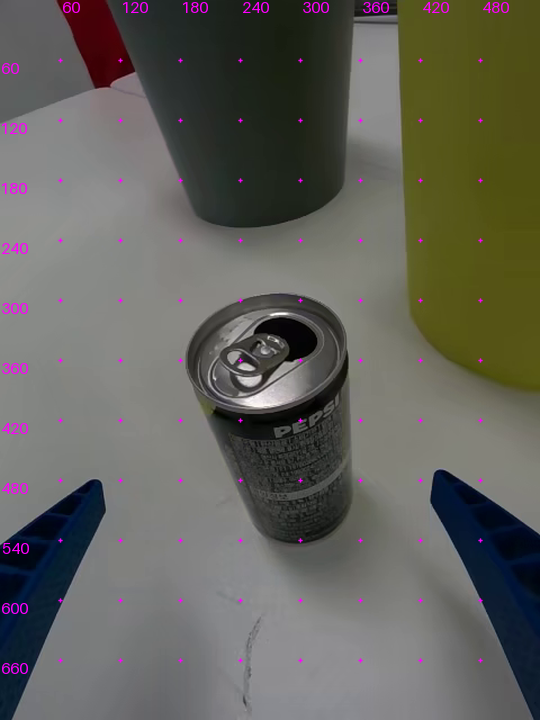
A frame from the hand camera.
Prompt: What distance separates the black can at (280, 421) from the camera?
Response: 128 mm

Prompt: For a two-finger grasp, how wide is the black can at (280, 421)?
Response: 48 mm

